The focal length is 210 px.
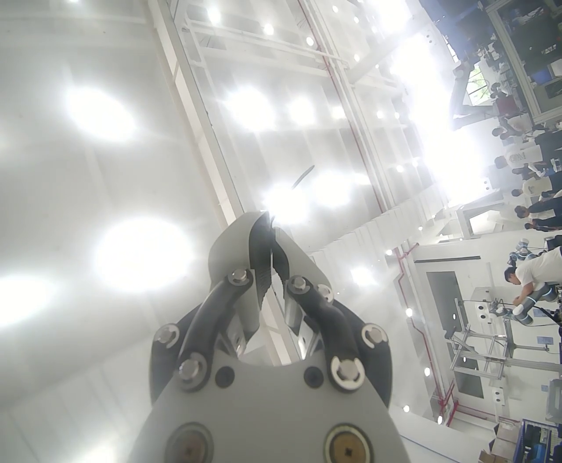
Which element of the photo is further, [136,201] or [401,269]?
[401,269]

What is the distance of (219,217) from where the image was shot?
5.461 meters

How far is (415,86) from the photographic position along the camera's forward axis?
6.490m

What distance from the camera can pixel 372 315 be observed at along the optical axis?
6259mm

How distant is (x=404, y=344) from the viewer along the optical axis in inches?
247.54

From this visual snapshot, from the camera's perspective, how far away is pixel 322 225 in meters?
6.069

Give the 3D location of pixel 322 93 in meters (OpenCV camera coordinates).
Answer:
(1.573, -4.391, 6.543)

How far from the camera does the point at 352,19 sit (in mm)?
6945

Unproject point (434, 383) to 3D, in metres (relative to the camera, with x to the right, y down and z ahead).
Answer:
(4.839, 4.581, 5.873)

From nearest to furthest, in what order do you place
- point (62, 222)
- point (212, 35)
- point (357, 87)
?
point (62, 222)
point (212, 35)
point (357, 87)

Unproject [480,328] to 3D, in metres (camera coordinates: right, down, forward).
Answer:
(4.898, 2.307, 4.599)

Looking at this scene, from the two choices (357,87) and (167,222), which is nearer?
(167,222)

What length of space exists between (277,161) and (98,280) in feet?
16.318

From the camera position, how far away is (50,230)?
3.778 m

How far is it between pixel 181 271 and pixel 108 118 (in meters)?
3.715

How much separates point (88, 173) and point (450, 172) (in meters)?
9.095

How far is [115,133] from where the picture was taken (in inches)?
172.25

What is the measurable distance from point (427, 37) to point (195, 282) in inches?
378.00

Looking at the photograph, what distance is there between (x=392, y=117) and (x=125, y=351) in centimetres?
1030.1

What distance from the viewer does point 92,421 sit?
12.184ft

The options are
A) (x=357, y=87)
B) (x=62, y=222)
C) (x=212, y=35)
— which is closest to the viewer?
(x=62, y=222)

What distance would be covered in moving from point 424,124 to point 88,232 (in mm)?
9688

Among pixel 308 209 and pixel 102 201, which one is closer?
pixel 102 201
